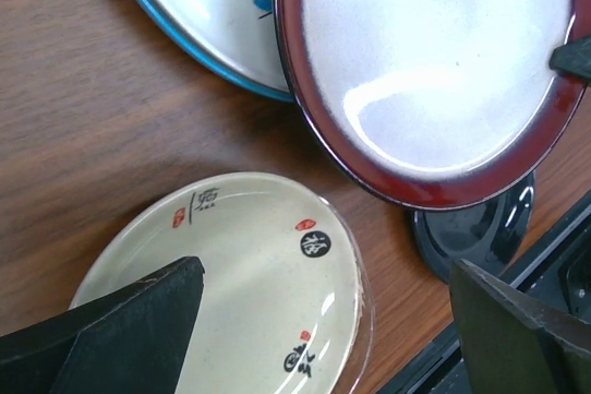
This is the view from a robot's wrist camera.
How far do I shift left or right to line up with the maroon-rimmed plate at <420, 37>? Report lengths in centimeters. 4.6 cm right or so.
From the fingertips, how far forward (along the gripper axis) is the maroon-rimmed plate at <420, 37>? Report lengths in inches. 5.0 in or so.
